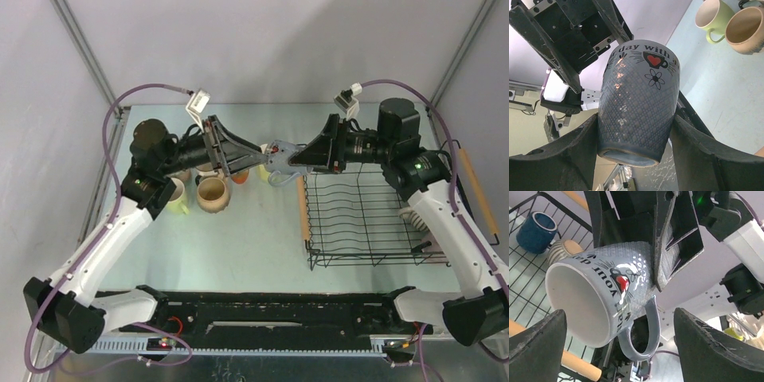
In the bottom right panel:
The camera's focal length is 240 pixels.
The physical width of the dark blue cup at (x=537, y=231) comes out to 8.6 cm.
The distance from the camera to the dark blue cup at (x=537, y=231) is 62.6 cm.
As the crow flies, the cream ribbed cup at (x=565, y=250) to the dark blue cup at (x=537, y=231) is 8.6 cm.
